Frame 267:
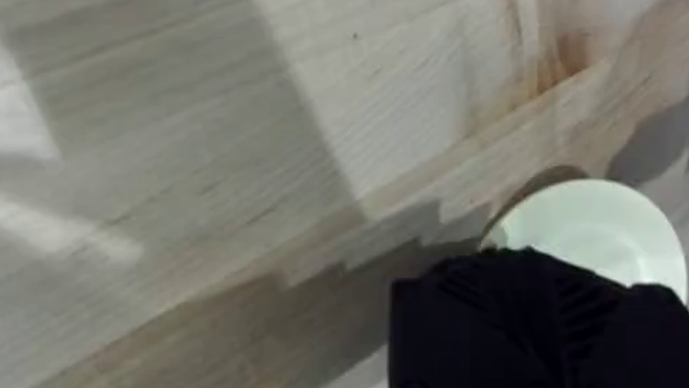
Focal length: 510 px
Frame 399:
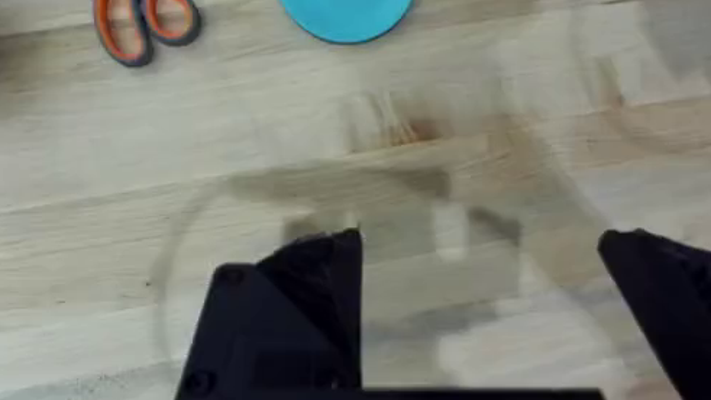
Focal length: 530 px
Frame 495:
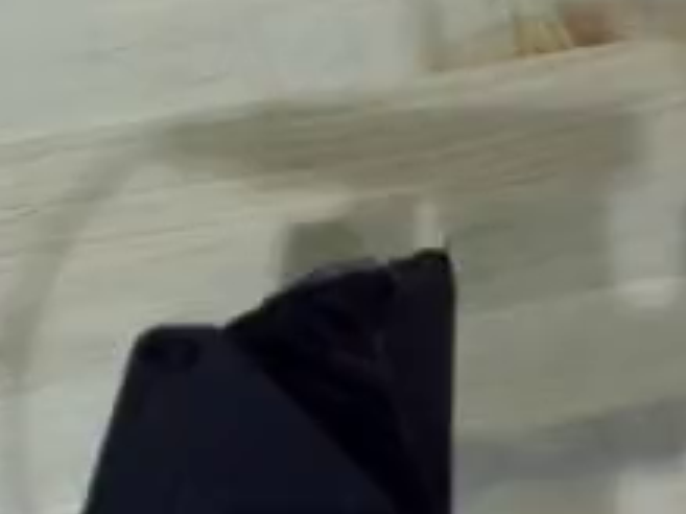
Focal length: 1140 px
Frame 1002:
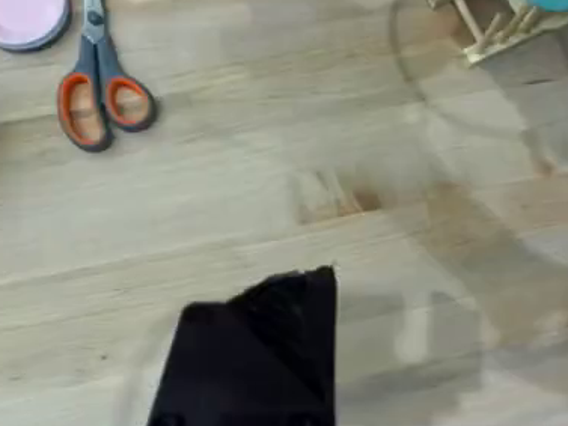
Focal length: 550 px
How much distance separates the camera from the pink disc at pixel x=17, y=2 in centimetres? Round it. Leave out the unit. 51
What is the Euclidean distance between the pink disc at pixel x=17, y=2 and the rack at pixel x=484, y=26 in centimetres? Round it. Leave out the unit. 42
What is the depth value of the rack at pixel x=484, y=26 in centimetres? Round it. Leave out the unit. 51
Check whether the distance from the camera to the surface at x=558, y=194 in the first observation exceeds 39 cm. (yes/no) no
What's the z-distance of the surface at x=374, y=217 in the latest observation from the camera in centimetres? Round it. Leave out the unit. 48
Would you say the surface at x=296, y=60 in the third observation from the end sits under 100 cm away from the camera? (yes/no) yes
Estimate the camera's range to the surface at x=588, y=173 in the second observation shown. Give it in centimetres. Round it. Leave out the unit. 44
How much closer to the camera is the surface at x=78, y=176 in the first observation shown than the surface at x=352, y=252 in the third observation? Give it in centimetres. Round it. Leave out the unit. 32
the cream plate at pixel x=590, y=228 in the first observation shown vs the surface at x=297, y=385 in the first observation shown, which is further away cream plate at pixel x=590, y=228 in the first observation shown
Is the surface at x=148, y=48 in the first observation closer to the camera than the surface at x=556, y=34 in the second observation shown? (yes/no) yes
